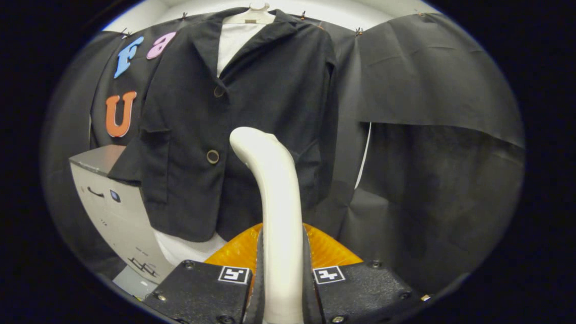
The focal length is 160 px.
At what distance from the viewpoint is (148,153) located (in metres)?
0.226

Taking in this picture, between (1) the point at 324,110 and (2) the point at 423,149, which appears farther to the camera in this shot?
(2) the point at 423,149

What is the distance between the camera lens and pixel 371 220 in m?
0.710

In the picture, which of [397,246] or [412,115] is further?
[397,246]

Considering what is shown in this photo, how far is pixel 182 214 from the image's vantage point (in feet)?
0.817

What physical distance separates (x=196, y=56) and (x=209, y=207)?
33.0 centimetres

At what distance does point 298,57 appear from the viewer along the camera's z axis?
25.3cm

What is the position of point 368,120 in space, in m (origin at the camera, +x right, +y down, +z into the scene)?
(0.380, -0.224, 0.679)

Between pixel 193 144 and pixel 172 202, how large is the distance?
13.6 centimetres

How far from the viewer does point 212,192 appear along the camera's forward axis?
0.255 meters

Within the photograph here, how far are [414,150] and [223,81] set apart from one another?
26.33 inches

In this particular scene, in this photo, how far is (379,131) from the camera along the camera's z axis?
0.693 m

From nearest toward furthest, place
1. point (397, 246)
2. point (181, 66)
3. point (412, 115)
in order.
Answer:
point (181, 66), point (412, 115), point (397, 246)

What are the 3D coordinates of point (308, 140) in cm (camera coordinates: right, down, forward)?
(3.7, -4.3, 29.2)

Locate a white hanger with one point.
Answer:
[252,13]

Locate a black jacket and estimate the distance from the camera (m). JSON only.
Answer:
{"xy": [240, 121], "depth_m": 0.257}

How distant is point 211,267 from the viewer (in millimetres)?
62

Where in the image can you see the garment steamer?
[273,198]

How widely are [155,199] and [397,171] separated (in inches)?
32.34

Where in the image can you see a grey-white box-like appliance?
(109, 198)

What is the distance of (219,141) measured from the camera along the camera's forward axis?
0.828ft
